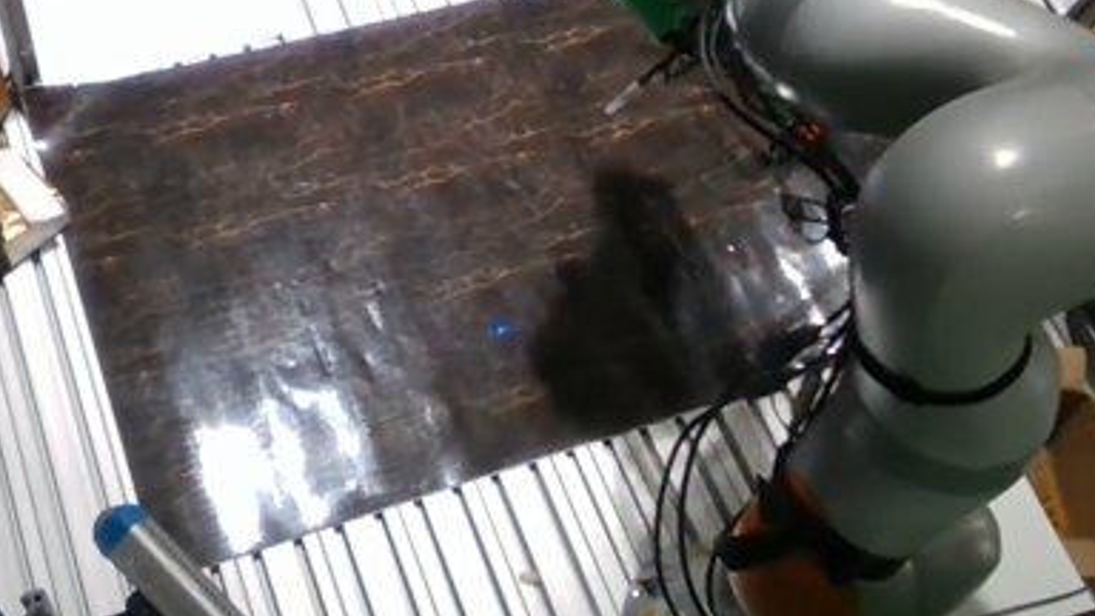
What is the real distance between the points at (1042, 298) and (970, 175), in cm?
8.3
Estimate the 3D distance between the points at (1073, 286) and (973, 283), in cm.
5.7
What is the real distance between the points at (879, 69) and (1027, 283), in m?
0.18
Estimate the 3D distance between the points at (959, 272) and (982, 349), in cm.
7.1
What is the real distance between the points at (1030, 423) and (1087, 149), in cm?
20.5
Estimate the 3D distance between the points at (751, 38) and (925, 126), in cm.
19.0
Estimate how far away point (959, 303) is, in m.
0.72
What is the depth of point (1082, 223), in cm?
69.0
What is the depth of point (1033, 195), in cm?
68.7
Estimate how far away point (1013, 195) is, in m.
0.69
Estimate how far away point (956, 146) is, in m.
0.71
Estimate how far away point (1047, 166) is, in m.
0.69
